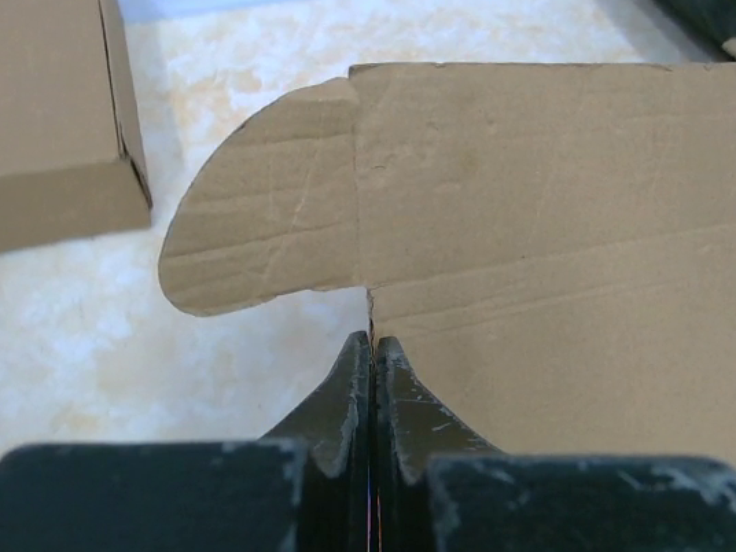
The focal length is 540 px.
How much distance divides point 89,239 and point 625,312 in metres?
0.326

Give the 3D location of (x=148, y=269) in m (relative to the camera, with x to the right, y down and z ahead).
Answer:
(-0.144, -0.004, 0.355)

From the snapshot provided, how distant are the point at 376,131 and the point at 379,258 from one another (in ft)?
0.126

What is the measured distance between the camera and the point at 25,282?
1.118 ft

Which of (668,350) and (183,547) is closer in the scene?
(183,547)

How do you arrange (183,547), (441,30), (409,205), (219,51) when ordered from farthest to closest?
1. (441,30)
2. (219,51)
3. (409,205)
4. (183,547)

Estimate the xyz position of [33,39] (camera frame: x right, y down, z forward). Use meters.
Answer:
(-0.214, -0.151, 0.345)

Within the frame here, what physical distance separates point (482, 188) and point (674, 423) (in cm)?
13.1

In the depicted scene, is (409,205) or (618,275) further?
(618,275)

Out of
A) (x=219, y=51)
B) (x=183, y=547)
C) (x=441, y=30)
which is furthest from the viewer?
(x=441, y=30)

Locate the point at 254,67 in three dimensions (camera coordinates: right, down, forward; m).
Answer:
(-0.092, -0.170, 0.439)

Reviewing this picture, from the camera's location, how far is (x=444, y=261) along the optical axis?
17.3cm

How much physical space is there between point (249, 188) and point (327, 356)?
0.208 m

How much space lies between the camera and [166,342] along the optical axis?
1.106ft

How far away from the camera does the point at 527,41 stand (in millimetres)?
498

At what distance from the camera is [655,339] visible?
0.676 ft

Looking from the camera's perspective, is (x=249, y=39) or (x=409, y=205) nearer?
(x=409, y=205)

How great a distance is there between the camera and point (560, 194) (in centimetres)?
18.4

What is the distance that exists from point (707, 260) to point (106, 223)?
33.9 cm

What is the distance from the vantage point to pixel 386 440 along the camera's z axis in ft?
0.267

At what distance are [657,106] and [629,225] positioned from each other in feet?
0.144

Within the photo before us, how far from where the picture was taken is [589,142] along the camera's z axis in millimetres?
186

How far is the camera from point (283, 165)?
155mm
